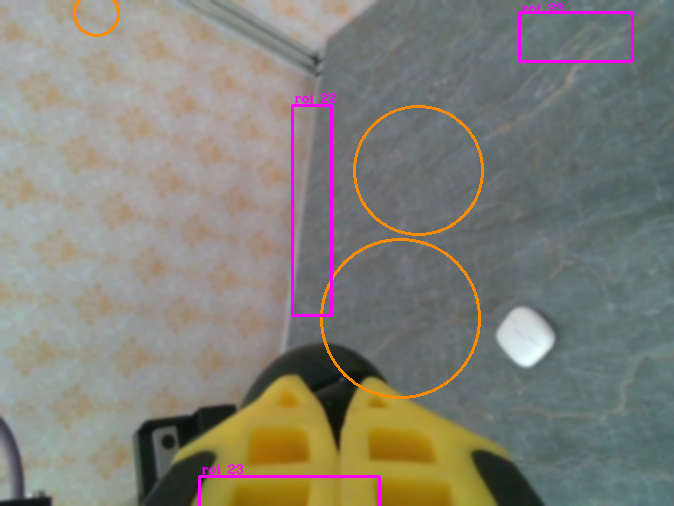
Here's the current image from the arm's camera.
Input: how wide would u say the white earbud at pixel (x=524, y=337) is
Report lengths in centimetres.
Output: 4.6
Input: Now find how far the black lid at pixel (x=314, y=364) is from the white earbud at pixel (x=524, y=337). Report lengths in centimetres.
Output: 30.2
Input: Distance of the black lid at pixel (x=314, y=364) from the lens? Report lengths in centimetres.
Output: 10.9
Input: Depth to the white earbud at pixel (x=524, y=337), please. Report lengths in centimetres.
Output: 35.6
